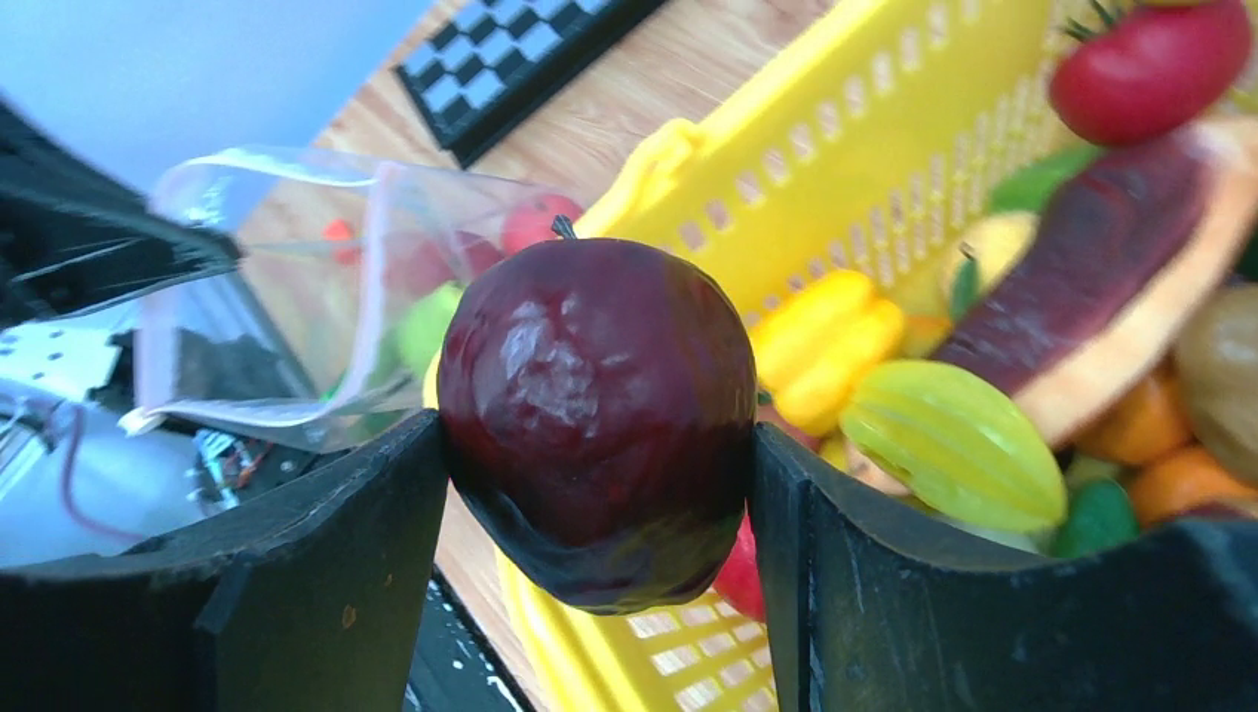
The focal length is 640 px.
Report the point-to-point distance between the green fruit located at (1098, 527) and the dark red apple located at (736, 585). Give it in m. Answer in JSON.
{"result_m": 0.153}

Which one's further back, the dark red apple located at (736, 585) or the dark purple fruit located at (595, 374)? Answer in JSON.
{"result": "dark red apple"}

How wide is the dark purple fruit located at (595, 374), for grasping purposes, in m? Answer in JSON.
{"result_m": 0.064}

